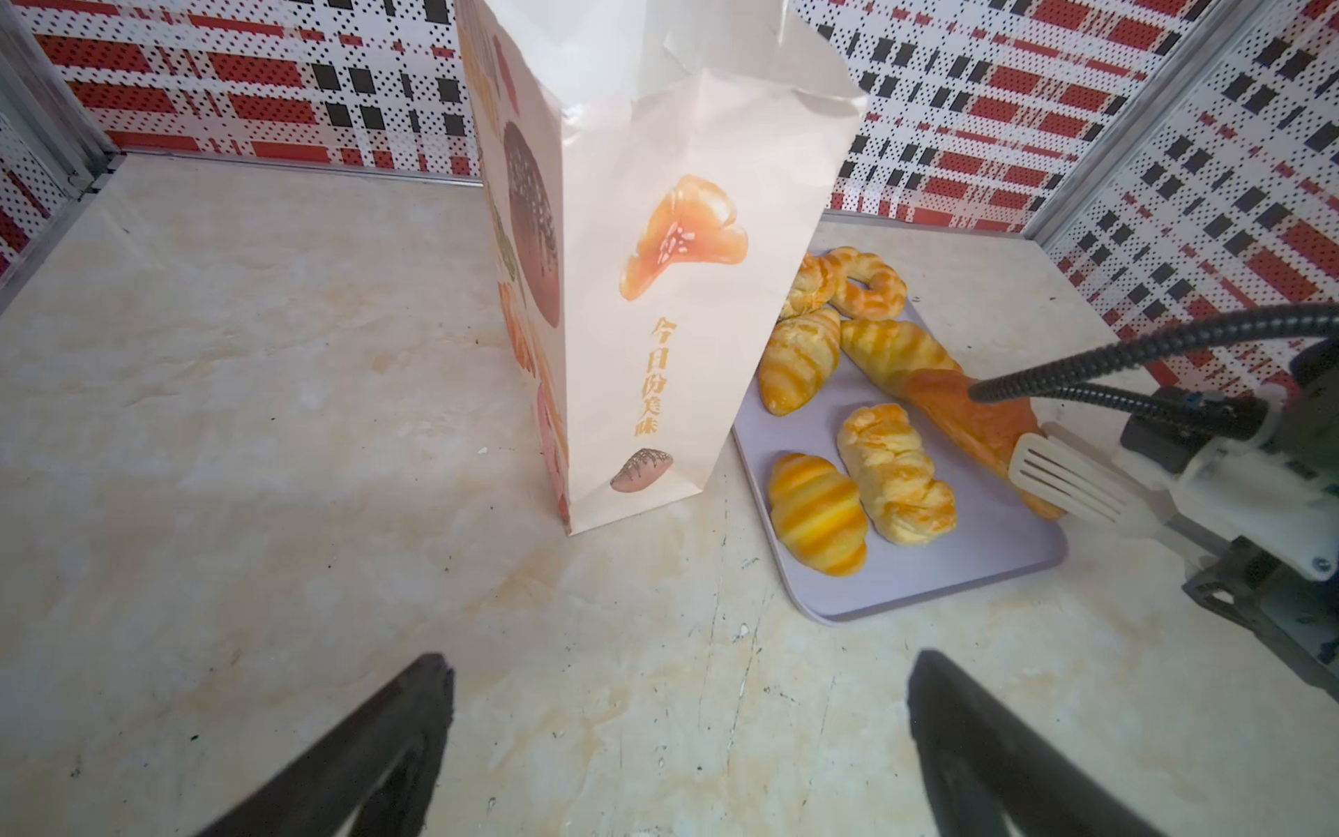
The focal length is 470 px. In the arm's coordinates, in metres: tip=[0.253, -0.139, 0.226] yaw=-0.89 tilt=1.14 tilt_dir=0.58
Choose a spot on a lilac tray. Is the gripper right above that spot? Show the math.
Lilac tray: pixel (942, 572)
Going straight down, the gripper lands at: (598, 767)
Error right in the image: about 0.258 m
Error up in the image: about 0.117 m
Image right, in the arm's axes = (cos(yaw), sin(yaw)) = (cos(-0.89), sin(-0.89)) = (0.629, -0.777)
Image up, in the arm's axes = (-sin(yaw), cos(yaw)) = (0.777, 0.629)
Move = error right * image right + error up * image up = 0.258 * (0.629, -0.777) + 0.117 * (0.777, 0.629) = (0.253, -0.127) m
Goal = tip + move = (0.253, -0.139) + (0.253, -0.127) = (0.506, -0.266) m
Length of the move = sqrt(0.253^2 + (-0.127)^2) = 0.283 m
Lined up (within 0.02 m)? 0.283 >= 0.02, so no
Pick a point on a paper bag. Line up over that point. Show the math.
Paper bag: pixel (653, 363)
Going straight down, the gripper lands at: (598, 767)
Error right in the image: about 0.001 m
Error up in the image: about 0.129 m
Image right, in the arm's axes = (cos(yaw), sin(yaw)) = (cos(-0.89), sin(-0.89)) = (0.629, -0.777)
Image up, in the arm's axes = (-sin(yaw), cos(yaw)) = (0.777, 0.629)
Move = error right * image right + error up * image up = 0.001 * (0.629, -0.777) + 0.129 * (0.777, 0.629) = (0.101, 0.080) m
Goal = tip + move = (0.253, -0.139) + (0.101, 0.080) = (0.354, -0.059) m
Length of the move = sqrt(0.101^2 + 0.080^2) = 0.129 m
Lined up to begin with (within 0.02 m)? 0.129 >= 0.02, so no
